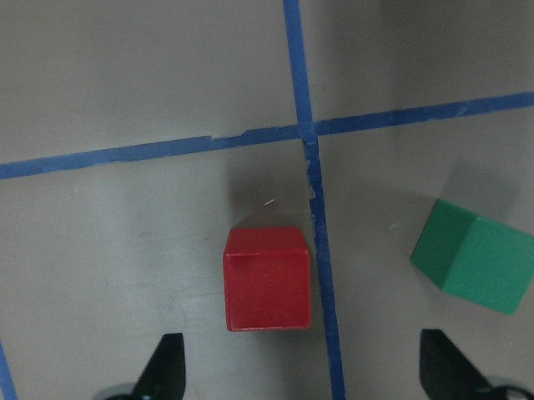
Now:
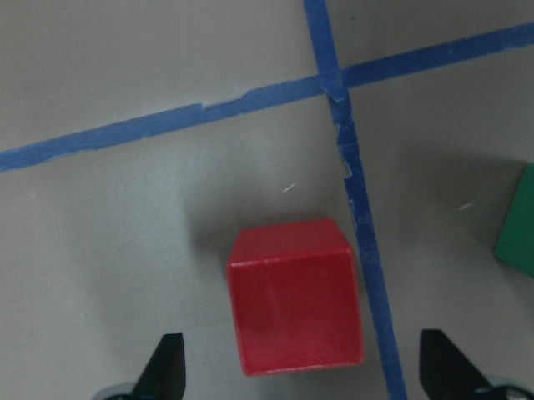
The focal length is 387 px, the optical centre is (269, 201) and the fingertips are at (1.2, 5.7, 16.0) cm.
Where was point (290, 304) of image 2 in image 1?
[263, 285]
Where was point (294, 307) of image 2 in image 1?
[266, 287]
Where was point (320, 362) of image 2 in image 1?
[281, 325]
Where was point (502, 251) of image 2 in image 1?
[416, 260]
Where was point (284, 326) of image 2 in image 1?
[258, 299]
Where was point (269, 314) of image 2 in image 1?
[248, 291]
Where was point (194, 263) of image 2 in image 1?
[195, 251]
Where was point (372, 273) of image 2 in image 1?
[324, 268]
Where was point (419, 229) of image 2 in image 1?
[359, 240]
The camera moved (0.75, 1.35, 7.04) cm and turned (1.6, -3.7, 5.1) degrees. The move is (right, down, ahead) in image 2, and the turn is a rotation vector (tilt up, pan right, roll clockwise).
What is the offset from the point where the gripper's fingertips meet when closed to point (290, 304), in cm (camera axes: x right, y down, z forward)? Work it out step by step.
In image 1: (263, 285)
Lens distortion: small
With the camera's turn undone = (263, 285) rotated by (-1.6, 3.7, -5.1) degrees = (296, 296)
Shift in y = 296 − 304 = -8 px, too small to triangulate
Depth by eye ≈ 14.5 cm
Right of the camera = (x − centre x) × depth / focal length = (290 − 269) × 14.5 / 387 = 0.8 cm
Down from the camera = (y − centre y) × depth / focal length = (304 − 201) × 14.5 / 387 = 3.9 cm
From the fingertips = (right, down, depth) − fingertips = (0.8, 3.9, 14.5) − (1.2, 5.7, 16.0) = (-0.4, -1.8, -1.5) cm
Is that point where the fingertips would close? no
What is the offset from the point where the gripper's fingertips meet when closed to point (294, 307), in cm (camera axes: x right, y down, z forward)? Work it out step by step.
In image 1: (266, 287)
Lens distortion: small
With the camera's turn undone = (266, 287) rotated by (-1.6, 3.7, -5.1) degrees = (299, 297)
Shift in y = 297 − 307 = -10 px
Pixels from centre = 297 − 201 = 96 px
Depth = (focal length × move down − pixels from centre × move ahead) / shift = (387 × 1.35 − 96 × 7.04) / (-10) = (522.45 − 675.84) / (-10) = -153.39 / (-10) = 15.3 cm
Right of the camera = (x − centre x) × depth / focal length = (294 − 269) × 15.3 / 387 = 1.0 cm
Down from the camera = (y − centre y) × depth / focal length = (307 − 201) × 15.3 / 387 = 4.2 cm
From the fingertips = (right, down, depth) − fingertips = (1.0, 4.2, 15.3) − (1.2, 5.7, 16.0) = (-0.2, -1.5, -0.7) cm
Is that point where the fingertips would close? maybe
